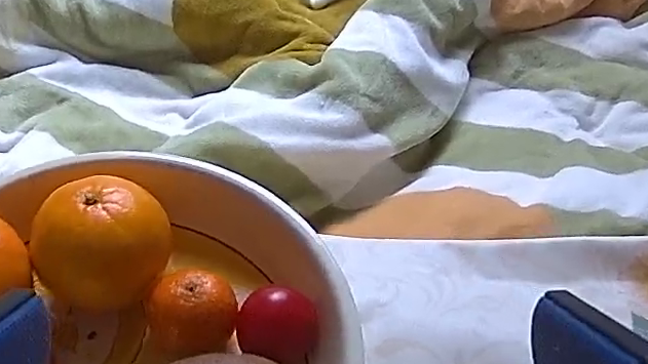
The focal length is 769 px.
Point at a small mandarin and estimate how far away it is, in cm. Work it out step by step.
Location: (193, 311)
Edge pixels: (147, 318), (236, 312)
Span in the image = sqrt((236 - 147)^2 + (318 - 312)^2) = 89 px
Actual span ≈ 3.4 cm
Depth = focal length * actual span / span in the image = 769 * 3.4 / 89 = 29.4 cm
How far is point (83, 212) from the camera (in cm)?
28.7
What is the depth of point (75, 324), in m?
0.302
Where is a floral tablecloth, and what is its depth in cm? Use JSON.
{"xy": [479, 307], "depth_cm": 31.6}
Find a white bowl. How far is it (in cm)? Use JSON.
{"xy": [346, 307], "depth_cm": 27.7}
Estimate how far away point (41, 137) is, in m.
0.628
